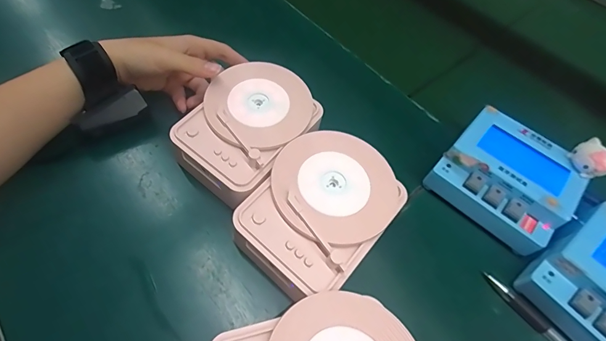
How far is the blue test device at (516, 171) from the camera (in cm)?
33.3
